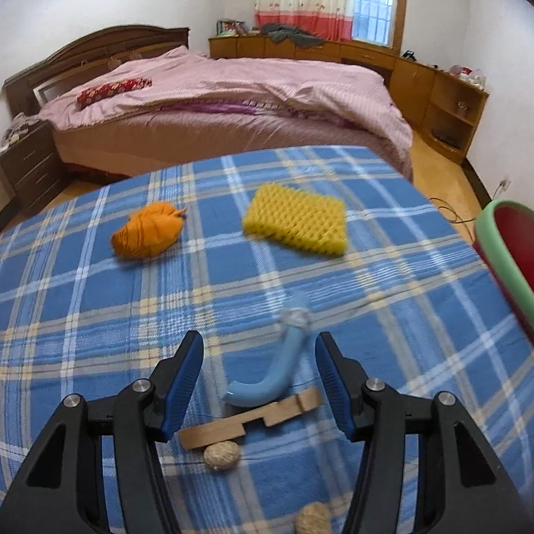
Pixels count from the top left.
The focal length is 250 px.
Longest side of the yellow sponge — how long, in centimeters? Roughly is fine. 8
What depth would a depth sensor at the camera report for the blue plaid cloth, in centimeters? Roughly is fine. 15
